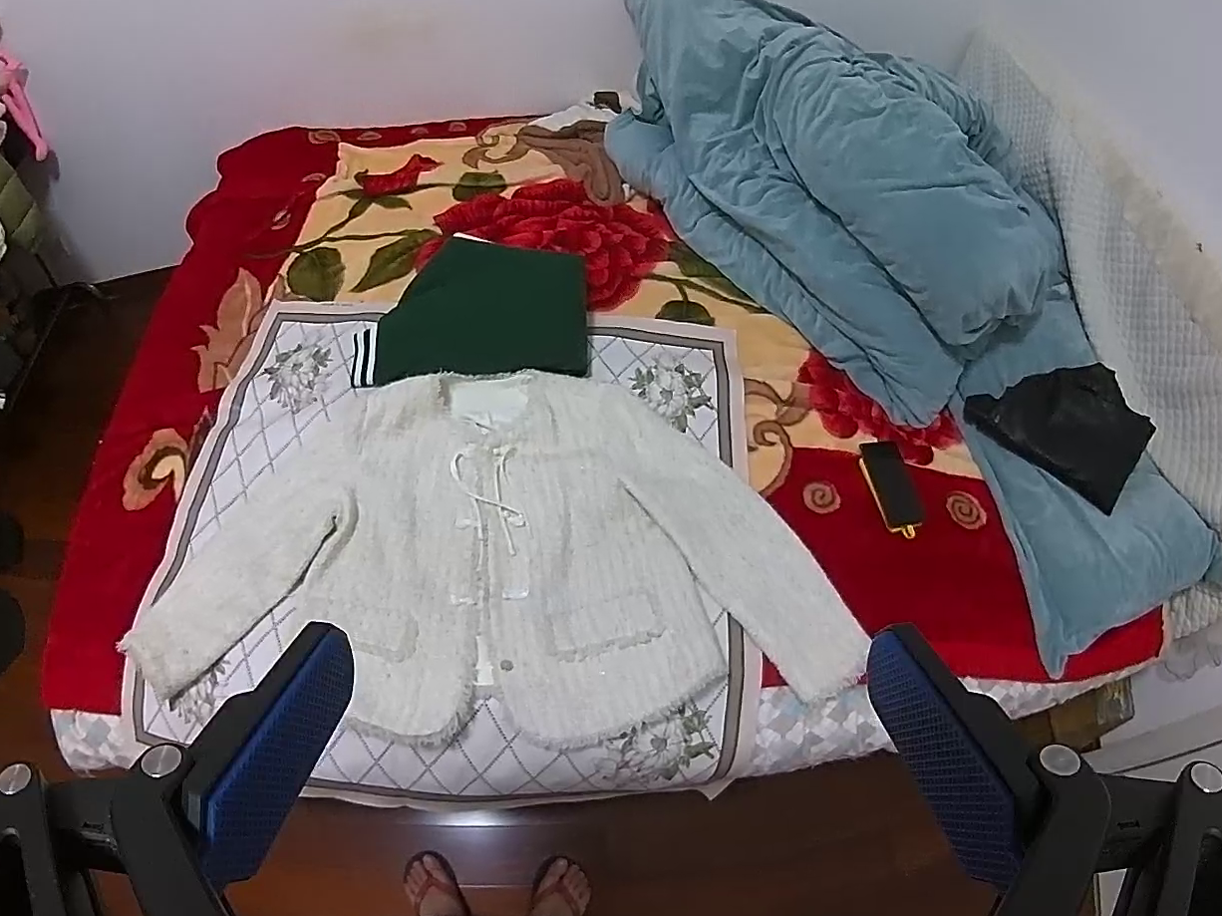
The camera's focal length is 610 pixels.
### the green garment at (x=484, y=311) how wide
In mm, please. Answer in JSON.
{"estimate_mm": 305}

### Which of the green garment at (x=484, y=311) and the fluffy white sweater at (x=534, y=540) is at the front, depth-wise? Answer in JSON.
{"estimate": "fluffy white sweater"}

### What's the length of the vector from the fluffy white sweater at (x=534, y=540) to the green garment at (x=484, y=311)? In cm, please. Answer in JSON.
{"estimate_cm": 36.3}

